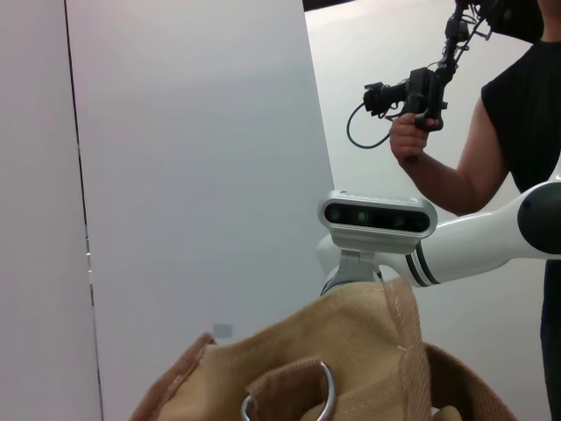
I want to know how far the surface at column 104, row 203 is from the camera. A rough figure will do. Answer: 0.86m
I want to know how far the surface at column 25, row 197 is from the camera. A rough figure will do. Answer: 0.71m
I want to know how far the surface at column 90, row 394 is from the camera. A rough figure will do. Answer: 0.79m
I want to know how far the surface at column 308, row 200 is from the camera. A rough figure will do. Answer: 0.81m
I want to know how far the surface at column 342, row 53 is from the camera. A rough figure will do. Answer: 3.05m
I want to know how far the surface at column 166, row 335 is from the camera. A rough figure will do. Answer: 0.82m
